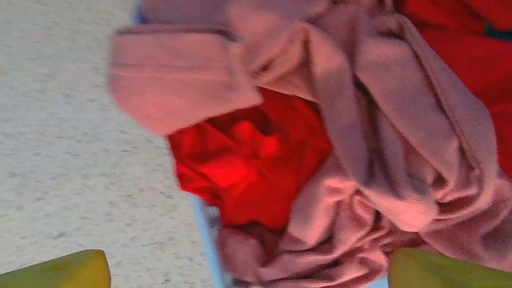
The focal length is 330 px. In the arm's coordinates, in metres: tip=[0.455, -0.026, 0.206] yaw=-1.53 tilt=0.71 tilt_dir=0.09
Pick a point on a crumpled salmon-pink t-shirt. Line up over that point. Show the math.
Crumpled salmon-pink t-shirt: pixel (369, 106)
Going straight down, the gripper lands at: (256, 245)
Offset right in the picture ≈ 0.060 m
Offset up in the picture ≈ 0.069 m
Picture right, in the arm's axes = (cos(yaw), sin(yaw)) = (cos(-1.53), sin(-1.53)) = (0.041, -0.999)
Picture up, in the arm's axes = (-sin(yaw), cos(yaw)) = (0.999, 0.041)
Move = offset right * picture right + offset up * picture up = 0.060 * (0.041, -0.999) + 0.069 * (0.999, 0.041) = (0.071, -0.057) m
New position = tip + move = (0.455, -0.026) + (0.071, -0.057) = (0.526, -0.083) m
Distance to move = sqrt(0.071^2 + (-0.057)^2) = 0.091 m
Lined up before moving (within 0.02 m)? 0.091 >= 0.02, so no
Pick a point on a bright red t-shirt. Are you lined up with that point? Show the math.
Bright red t-shirt: pixel (250, 157)
Going straight down, the gripper lands at: (256, 245)
Offset right in the picture ≈ -0.001 m
Offset up in the picture ≈ 0.051 m
Picture right, in the arm's axes = (cos(yaw), sin(yaw)) = (cos(-1.53), sin(-1.53)) = (0.041, -0.999)
Picture up, in the arm's axes = (-sin(yaw), cos(yaw)) = (0.999, 0.041)
Move = offset right * picture right + offset up * picture up = -0.001 * (0.041, -0.999) + 0.051 * (0.999, 0.041) = (0.051, 0.003) m
New position = tip + move = (0.455, -0.026) + (0.051, 0.003) = (0.506, -0.023) m
Distance to move = sqrt(0.051^2 + 0.003^2) = 0.051 m
Lined up (within 0.02 m)? 0.051 >= 0.02, so no
